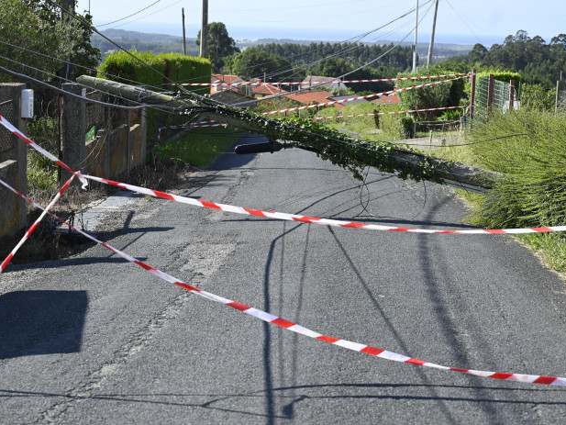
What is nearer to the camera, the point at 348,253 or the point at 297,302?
the point at 297,302

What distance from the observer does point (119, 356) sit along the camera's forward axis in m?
5.65

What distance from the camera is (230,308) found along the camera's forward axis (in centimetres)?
690

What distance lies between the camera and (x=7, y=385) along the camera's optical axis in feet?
16.6

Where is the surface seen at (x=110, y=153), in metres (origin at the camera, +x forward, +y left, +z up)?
(15.03, 3.59, 1.22)

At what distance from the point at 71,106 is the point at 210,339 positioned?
27.7ft

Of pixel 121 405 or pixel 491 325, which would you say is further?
pixel 491 325

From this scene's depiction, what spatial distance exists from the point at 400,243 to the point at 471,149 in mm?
5657

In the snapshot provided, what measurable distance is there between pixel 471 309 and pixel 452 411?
7.81 feet

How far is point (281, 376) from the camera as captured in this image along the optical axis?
5.32 metres

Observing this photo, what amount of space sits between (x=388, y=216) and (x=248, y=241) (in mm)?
3143

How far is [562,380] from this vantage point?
5310 mm

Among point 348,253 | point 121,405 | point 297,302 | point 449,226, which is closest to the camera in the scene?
point 121,405

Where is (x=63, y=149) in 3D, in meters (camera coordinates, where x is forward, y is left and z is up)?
(13.28, 4.03, 1.16)

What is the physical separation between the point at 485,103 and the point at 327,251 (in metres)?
15.0

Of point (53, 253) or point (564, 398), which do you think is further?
point (53, 253)

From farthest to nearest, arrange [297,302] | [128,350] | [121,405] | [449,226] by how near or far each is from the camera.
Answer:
[449,226] → [297,302] → [128,350] → [121,405]

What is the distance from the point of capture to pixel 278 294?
7407 mm

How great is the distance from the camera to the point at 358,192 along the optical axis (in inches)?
563

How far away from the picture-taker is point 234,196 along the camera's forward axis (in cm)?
1365

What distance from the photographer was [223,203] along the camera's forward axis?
42.1 ft

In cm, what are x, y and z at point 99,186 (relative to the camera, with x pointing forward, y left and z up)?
(1393, 354, 50)

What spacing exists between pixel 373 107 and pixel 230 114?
3200 centimetres
